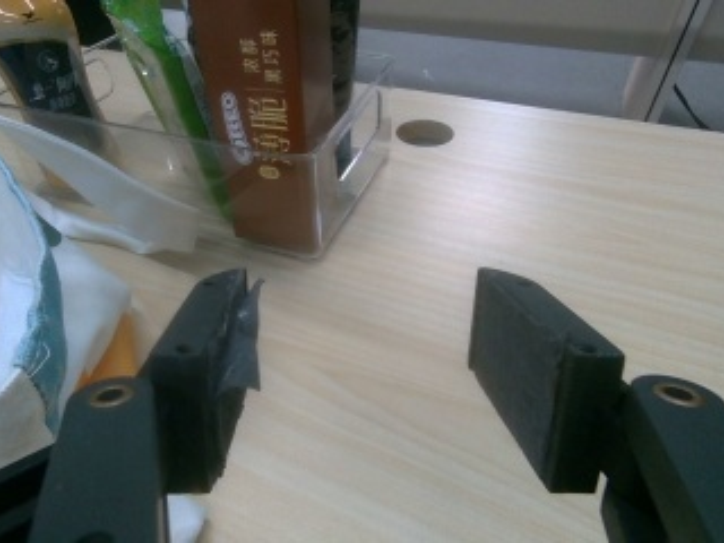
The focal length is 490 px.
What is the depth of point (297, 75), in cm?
23.4
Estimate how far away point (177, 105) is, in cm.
27.0
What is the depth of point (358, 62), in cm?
34.9
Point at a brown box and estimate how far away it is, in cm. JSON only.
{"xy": [261, 39], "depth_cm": 22.6}
